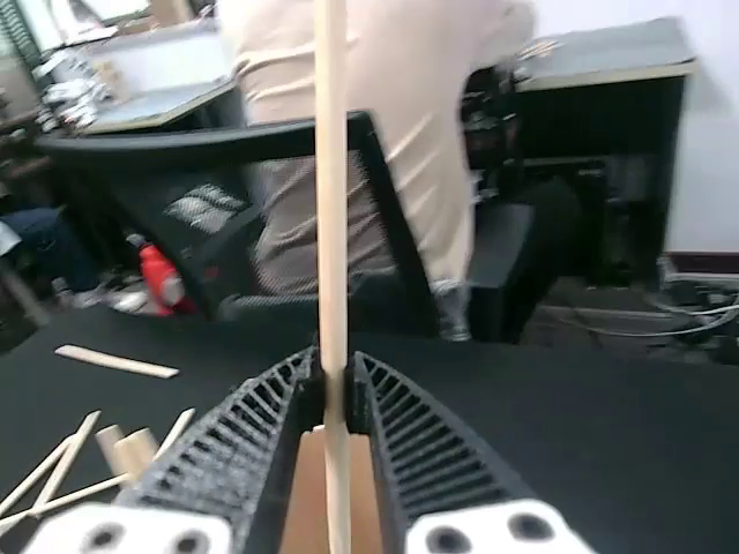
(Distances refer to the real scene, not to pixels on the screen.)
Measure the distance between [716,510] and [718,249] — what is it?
1.456 m

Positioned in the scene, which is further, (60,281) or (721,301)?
(60,281)

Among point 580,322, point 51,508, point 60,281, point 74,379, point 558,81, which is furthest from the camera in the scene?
point 60,281

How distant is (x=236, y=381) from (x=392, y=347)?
158 millimetres

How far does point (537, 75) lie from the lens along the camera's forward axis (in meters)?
1.222

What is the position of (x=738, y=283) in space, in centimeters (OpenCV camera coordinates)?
(106.1, 3.6, 148.5)

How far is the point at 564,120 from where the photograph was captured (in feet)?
4.326

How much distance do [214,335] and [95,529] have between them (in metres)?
0.534

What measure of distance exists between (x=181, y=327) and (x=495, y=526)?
58.9 cm

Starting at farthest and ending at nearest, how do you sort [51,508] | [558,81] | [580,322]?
[580,322] > [558,81] > [51,508]

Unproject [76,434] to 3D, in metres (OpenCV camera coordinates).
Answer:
(-0.274, 0.157, 0.505)

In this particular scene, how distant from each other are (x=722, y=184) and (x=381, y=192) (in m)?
1.271

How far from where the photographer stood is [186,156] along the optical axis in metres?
0.574

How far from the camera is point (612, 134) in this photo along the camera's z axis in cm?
131.0

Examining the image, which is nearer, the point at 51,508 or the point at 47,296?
the point at 51,508

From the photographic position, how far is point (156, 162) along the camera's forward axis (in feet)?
1.959

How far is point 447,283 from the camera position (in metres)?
0.754

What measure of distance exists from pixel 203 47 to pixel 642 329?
73.09 inches

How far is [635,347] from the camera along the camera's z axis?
1390 millimetres

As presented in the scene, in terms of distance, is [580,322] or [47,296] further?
[47,296]

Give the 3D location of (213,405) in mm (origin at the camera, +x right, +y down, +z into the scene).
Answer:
(-142, 128, 499)

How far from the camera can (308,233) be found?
0.681 m

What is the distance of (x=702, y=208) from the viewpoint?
1.469m
